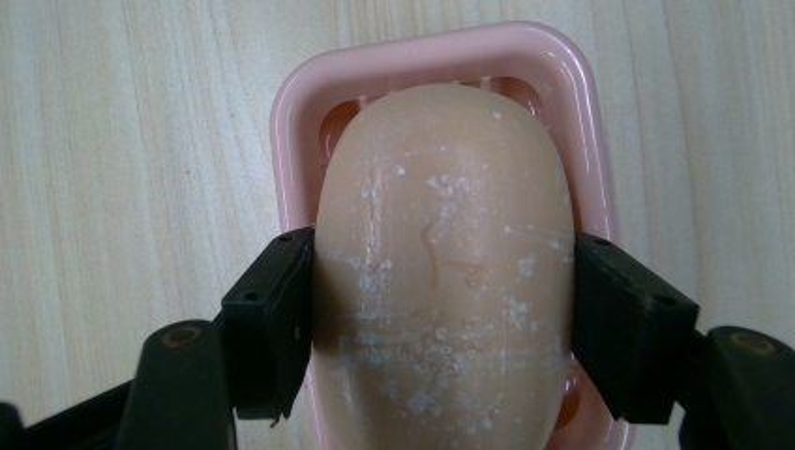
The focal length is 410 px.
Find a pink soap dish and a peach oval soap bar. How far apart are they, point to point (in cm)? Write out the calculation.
Pink soap dish: pixel (514, 59), depth ≈ 10.3 cm
Peach oval soap bar: pixel (443, 287), depth ≈ 7.4 cm
Difference across the image ≈ 5.8 cm
Depth difference = 10.3 − 7.4 = 2.9 cm
Total distance = √(difference across the image² + depth difference²) = √(5.8² + 2.9²) = 6.5 cm
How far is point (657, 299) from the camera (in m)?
0.066
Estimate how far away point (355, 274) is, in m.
0.077
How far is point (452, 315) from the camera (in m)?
0.074
